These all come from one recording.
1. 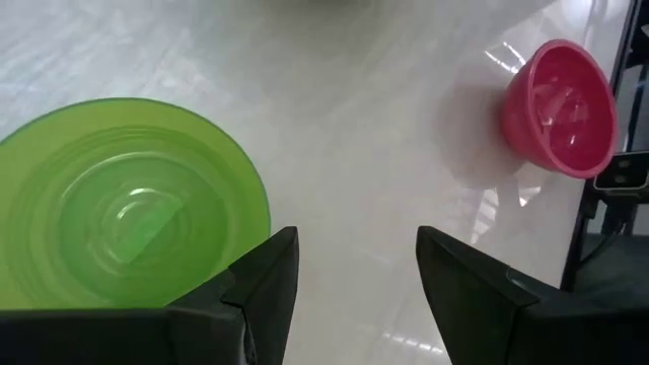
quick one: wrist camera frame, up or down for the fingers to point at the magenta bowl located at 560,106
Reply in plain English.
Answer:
To line up on the magenta bowl located at 560,106, the camera view shows the gripper should go up.
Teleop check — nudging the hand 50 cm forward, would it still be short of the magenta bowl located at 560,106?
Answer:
No.
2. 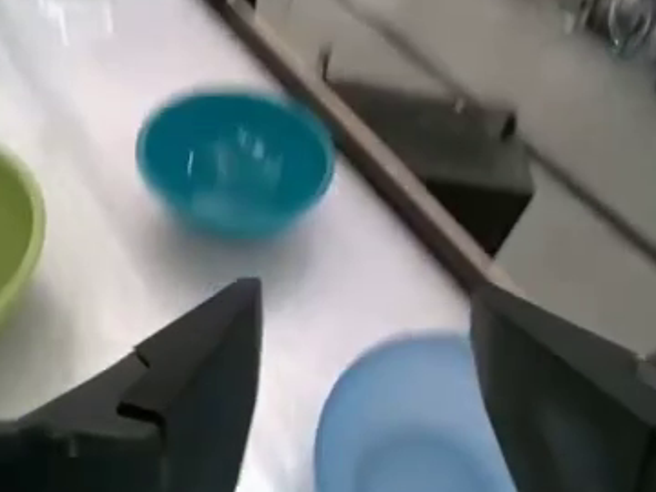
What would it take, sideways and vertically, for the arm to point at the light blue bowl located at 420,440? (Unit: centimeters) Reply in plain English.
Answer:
To center the light blue bowl located at 420,440 on the tool axis, the gripper moves 6.2 cm right and 22.8 cm down.
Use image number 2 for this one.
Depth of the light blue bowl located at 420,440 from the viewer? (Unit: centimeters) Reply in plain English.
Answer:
The light blue bowl located at 420,440 has a depth from the camera of 39.3 cm.
